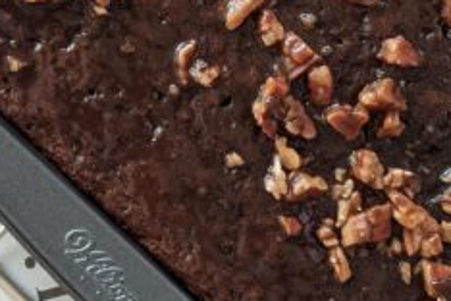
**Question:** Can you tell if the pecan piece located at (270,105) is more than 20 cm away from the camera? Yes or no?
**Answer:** Yes

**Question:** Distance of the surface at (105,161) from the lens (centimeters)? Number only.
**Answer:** 44.9

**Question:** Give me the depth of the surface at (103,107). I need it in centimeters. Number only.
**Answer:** 44.7

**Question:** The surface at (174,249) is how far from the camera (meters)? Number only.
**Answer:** 0.451

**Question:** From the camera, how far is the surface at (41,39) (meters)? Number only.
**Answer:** 0.445

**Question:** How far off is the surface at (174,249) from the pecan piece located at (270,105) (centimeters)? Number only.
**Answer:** 4.5

